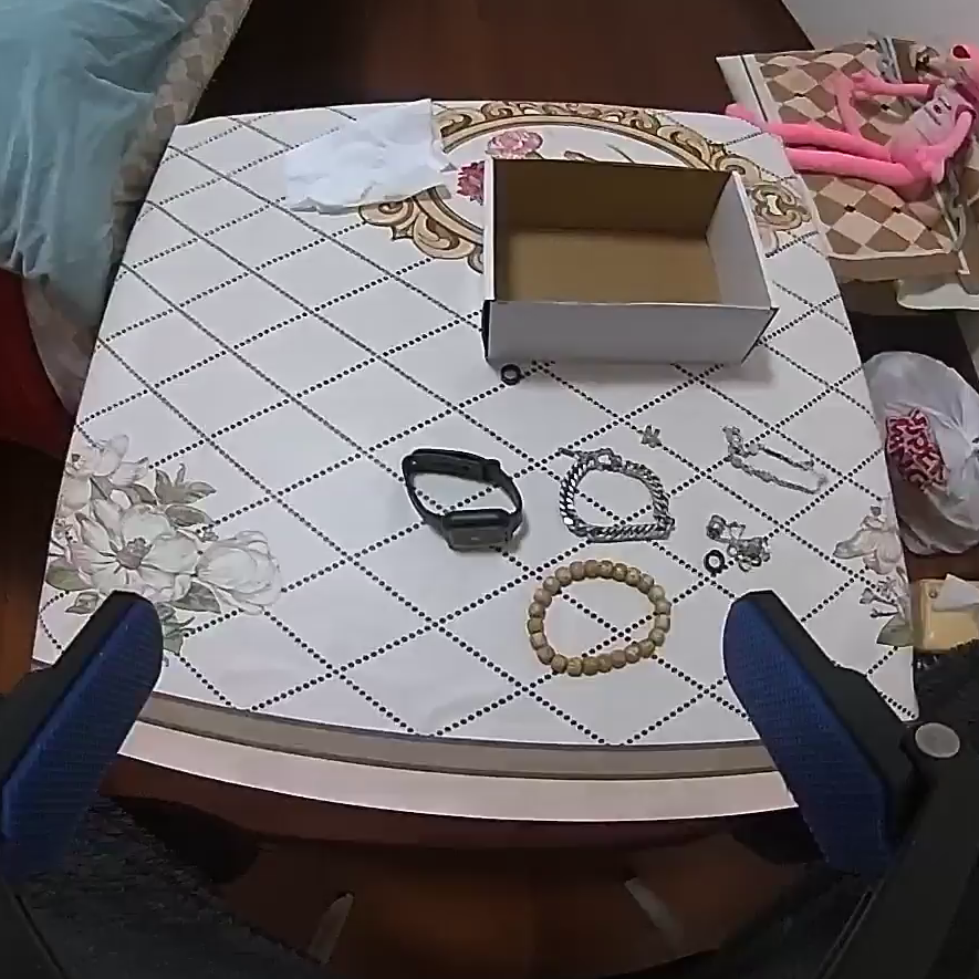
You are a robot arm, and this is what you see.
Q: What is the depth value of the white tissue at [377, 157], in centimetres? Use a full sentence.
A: Measured from the camera, the white tissue at [377, 157] is 52.9 cm away.
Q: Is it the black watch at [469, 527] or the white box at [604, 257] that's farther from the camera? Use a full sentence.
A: Measured from the camera, the farther of the black watch at [469, 527] and the white box at [604, 257] is the white box.
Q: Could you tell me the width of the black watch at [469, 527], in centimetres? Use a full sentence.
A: To grasp the black watch at [469, 527], the gripper must open about 6.7 cm.
